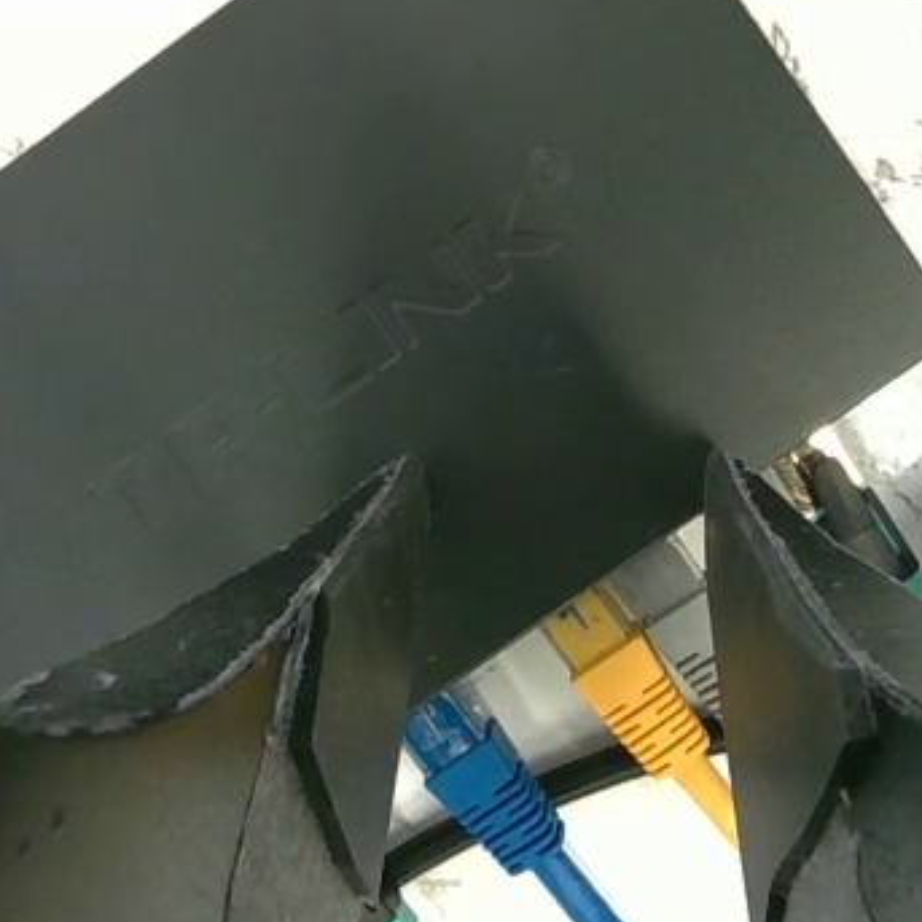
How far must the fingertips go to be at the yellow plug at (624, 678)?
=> 3.3 cm
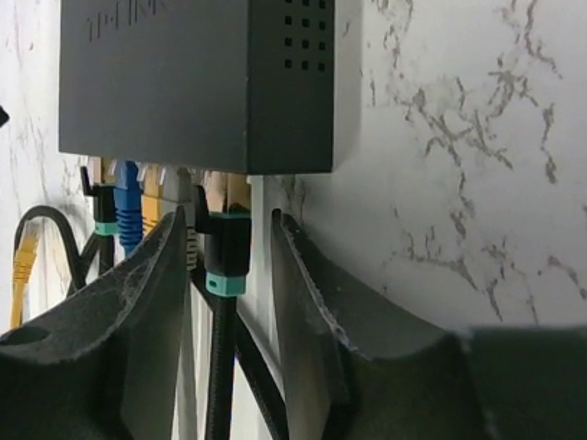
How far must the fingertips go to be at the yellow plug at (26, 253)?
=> 28.7 cm
